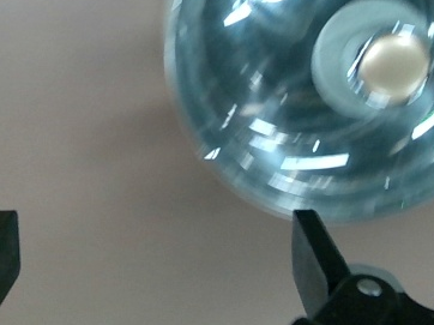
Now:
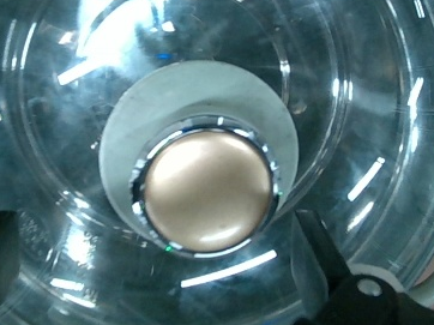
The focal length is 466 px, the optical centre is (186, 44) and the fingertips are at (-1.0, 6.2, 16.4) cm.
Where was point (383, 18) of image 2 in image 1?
out of view
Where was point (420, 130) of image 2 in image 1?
out of view
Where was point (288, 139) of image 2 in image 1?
[427, 43]
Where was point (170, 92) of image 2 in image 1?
[364, 14]
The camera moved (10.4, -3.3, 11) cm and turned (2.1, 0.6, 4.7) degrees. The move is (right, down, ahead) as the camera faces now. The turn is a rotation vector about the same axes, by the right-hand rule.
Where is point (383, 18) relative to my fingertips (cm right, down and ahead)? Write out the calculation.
In image 1: out of view, so can't triangulate
Depth by eye ≈ 19.9 cm
Right of the camera = (x − centre x) × depth / focal length = (383 − 186) × 19.9 / 466 = 8.4 cm
Down from the camera = (y − centre y) × depth / focal length = (18 − 44) × 19.9 / 466 = -1.1 cm
From the fingertips = (right, down, depth) − fingertips = (8.4, -1.1, 19.9) − (-1.0, 6.2, 16.4) = (9.4, -7.3, 3.5) cm
Between the fingers? no
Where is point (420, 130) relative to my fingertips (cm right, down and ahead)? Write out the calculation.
In image 1: out of view, so can't triangulate
Depth by eye ≈ 20.3 cm
Right of the camera = (x − centre x) × depth / focal length = (420 − 186) × 20.3 / 466 = 10.2 cm
Down from the camera = (y − centre y) × depth / focal length = (130 − 44) × 20.3 / 466 = 3.7 cm
From the fingertips = (right, down, depth) − fingertips = (10.2, 3.7, 20.3) − (-1.0, 6.2, 16.4) = (11.2, -2.5, 3.9) cm
Between the fingers? no
